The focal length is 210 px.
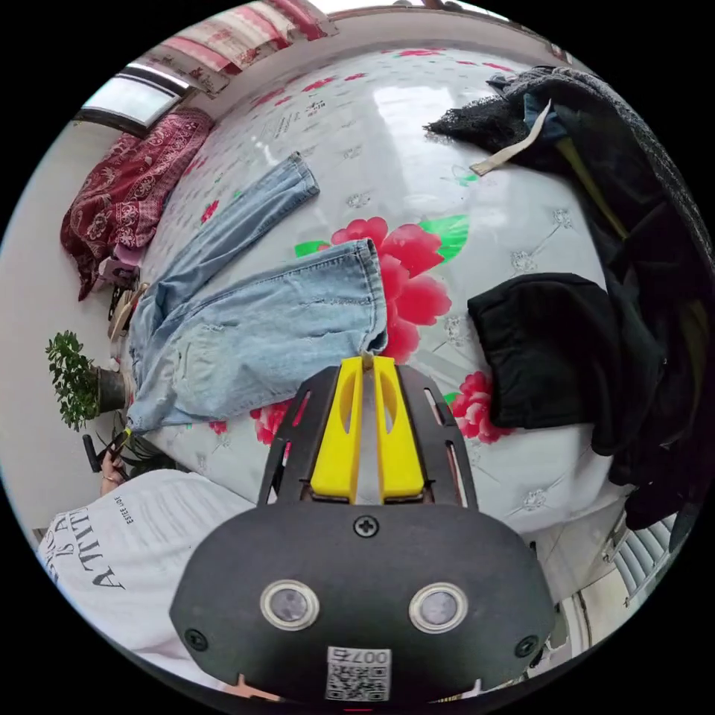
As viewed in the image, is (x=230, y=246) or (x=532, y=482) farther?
(x=230, y=246)

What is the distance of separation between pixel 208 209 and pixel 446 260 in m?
0.62

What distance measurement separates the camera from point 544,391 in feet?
0.51

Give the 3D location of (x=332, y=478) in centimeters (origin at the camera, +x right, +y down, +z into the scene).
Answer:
(-0.9, 3.6, 6.3)

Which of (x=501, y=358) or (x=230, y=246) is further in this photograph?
(x=230, y=246)

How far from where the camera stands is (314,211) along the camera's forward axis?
0.26 m

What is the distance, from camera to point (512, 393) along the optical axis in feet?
0.51

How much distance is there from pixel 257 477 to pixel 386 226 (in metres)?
0.41

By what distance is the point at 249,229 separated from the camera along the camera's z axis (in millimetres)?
291

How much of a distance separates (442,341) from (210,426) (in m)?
0.42

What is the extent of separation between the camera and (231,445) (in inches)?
12.19

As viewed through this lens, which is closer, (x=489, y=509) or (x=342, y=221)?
(x=489, y=509)

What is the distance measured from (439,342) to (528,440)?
14.5cm

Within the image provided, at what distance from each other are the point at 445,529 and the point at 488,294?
0.636 ft

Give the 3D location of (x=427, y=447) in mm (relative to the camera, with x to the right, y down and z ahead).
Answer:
(24, 29, 70)

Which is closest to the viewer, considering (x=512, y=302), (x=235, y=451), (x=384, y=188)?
(x=512, y=302)

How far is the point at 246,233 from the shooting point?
0.29m

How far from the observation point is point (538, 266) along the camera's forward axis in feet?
0.54

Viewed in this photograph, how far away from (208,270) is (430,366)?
17.23 inches

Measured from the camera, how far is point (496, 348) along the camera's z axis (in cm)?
16.6

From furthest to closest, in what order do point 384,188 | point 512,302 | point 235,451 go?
1. point 235,451
2. point 384,188
3. point 512,302

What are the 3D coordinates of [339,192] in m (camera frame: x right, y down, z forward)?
(-0.030, -0.258, 0.247)

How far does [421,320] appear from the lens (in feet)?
0.69
